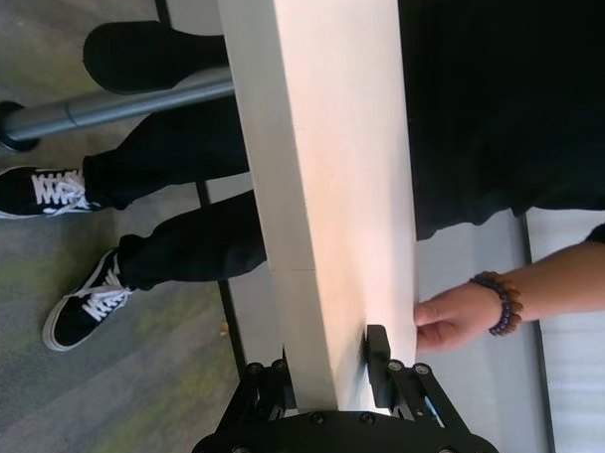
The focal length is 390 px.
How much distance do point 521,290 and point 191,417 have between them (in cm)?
109.3

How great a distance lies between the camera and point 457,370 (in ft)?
3.907

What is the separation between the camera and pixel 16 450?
29.35 inches

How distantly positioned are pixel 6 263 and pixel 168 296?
46.1cm

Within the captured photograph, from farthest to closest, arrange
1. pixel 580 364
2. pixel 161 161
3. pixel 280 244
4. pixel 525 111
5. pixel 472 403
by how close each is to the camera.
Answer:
pixel 472 403, pixel 580 364, pixel 161 161, pixel 525 111, pixel 280 244

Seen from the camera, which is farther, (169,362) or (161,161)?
(169,362)

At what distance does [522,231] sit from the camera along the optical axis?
1048mm

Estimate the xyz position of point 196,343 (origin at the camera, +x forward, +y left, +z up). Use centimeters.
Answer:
(126.3, 34.2, -37.8)

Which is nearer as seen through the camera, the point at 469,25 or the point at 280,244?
the point at 280,244

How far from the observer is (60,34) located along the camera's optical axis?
95.7 centimetres

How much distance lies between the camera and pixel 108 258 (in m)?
0.934

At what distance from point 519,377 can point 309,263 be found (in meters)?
1.263

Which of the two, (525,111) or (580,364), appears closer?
(525,111)

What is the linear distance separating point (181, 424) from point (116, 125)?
883mm

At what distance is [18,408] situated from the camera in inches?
29.79

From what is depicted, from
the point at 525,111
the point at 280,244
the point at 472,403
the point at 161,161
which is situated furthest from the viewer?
the point at 472,403

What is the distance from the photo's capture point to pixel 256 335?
57.31 inches

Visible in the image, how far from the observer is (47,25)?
3.040 feet

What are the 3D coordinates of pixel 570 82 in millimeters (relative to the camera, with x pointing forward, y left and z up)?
(391, -271, 145)

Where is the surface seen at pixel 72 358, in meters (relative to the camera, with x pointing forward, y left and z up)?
(0.869, 0.513, -0.294)

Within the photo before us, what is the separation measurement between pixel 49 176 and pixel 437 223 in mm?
758

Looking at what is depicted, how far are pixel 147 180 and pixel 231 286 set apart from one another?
709 millimetres

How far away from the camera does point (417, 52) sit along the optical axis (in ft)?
1.528
